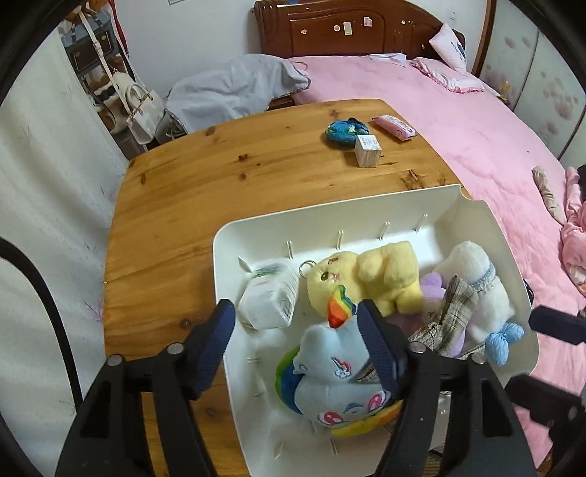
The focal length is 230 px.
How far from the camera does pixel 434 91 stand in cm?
74.5

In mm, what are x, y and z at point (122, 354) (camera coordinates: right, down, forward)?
(-238, 150, 216)

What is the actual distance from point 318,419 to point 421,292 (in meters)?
0.138

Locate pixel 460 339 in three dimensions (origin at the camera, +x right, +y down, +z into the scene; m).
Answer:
(0.148, 0.084, 0.147)

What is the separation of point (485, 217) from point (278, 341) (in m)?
0.278

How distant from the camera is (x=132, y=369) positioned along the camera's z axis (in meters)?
0.061

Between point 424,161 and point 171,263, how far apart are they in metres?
0.446

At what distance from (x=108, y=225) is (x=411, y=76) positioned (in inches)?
56.23

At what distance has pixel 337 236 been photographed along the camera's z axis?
0.247 meters

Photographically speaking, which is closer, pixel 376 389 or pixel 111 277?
pixel 376 389

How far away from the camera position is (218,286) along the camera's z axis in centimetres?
17.4

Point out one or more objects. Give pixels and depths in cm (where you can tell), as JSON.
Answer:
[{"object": "pink packet", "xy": [394, 127], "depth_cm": 35.2}, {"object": "white plush", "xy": [480, 290]}, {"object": "small white box", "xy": [368, 150], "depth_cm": 30.1}, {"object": "blue pony plush", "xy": [337, 370], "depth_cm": 13.8}, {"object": "white bin", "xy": [234, 249], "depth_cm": 21.5}, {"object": "yellow plush", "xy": [370, 279], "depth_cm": 17.4}]

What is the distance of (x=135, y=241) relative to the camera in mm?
296

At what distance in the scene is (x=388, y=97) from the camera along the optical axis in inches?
25.97

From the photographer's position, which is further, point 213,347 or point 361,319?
point 361,319

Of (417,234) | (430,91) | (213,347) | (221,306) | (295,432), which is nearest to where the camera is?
(213,347)

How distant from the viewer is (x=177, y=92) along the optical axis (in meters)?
0.634

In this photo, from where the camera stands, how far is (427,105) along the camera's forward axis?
0.658 meters
